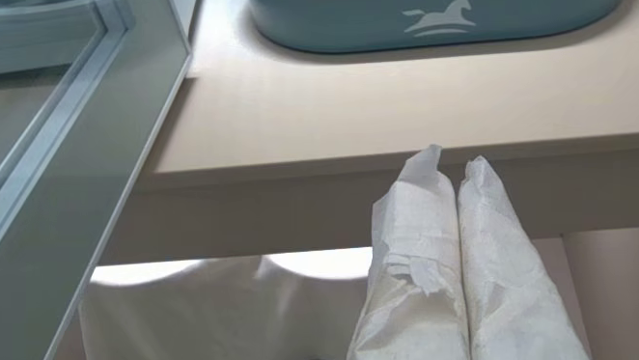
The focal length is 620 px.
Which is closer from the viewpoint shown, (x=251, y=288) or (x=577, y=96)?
(x=577, y=96)

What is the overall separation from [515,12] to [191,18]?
0.960 feet

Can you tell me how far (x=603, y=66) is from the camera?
456 millimetres

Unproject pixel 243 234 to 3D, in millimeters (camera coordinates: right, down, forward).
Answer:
(-57, 42, 491)

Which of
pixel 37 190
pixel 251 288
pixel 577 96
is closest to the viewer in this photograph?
pixel 37 190

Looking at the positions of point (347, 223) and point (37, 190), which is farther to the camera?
point (347, 223)

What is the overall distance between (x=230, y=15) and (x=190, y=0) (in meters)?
0.04

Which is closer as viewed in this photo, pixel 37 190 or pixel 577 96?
pixel 37 190

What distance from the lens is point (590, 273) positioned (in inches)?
30.91

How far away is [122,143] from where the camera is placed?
16.53 inches

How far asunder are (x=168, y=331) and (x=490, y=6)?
52.2 centimetres

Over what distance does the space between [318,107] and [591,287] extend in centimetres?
50.2

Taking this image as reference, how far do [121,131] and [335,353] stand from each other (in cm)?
44.3

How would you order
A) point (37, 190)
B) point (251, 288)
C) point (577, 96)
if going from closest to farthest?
point (37, 190) → point (577, 96) → point (251, 288)

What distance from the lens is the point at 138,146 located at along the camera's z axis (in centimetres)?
43.8

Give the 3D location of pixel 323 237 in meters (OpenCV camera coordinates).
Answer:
(0.004, 0.045, 0.488)

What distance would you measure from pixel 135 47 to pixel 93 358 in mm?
486

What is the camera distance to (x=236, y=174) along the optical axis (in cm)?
44.8

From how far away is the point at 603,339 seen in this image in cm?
73.5

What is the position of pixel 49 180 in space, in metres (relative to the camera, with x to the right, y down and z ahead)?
(-0.140, 0.001, 0.350)

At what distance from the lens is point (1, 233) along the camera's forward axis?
310 millimetres

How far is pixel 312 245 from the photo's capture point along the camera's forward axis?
49.4cm

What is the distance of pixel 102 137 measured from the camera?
1.315 feet
